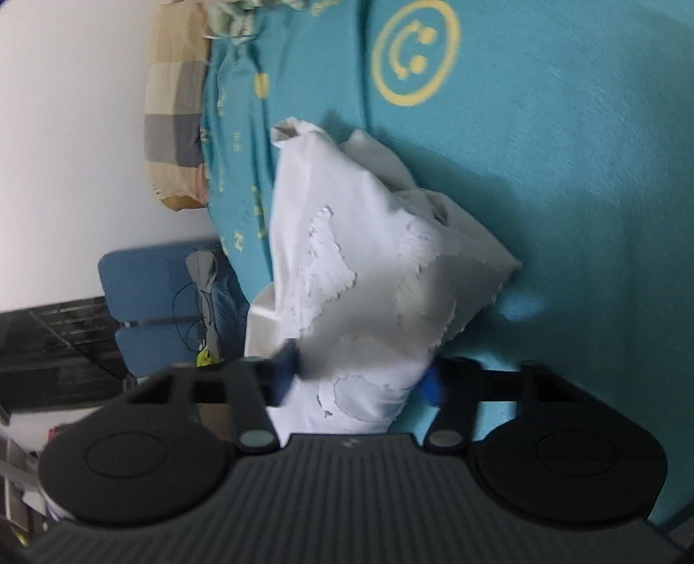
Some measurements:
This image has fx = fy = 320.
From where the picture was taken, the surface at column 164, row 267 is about 1.147 meters away.
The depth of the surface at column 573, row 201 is 0.102 meters.
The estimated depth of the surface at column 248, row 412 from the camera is 0.066 meters.
